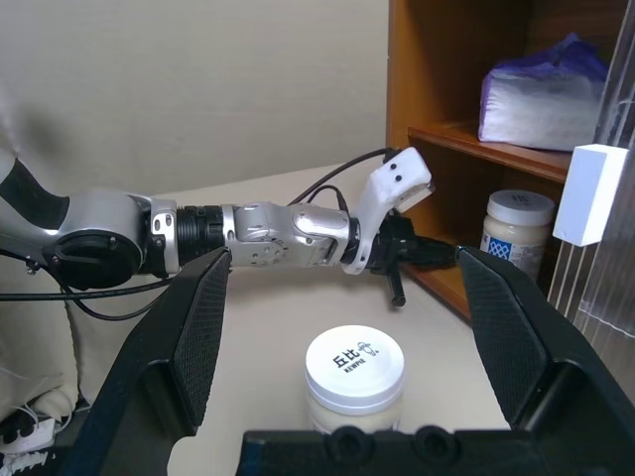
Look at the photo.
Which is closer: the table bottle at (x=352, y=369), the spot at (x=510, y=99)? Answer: The table bottle at (x=352, y=369)
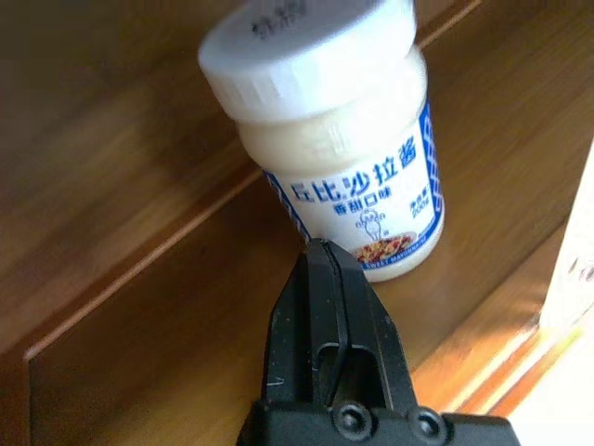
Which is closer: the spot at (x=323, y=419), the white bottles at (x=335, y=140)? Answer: The spot at (x=323, y=419)
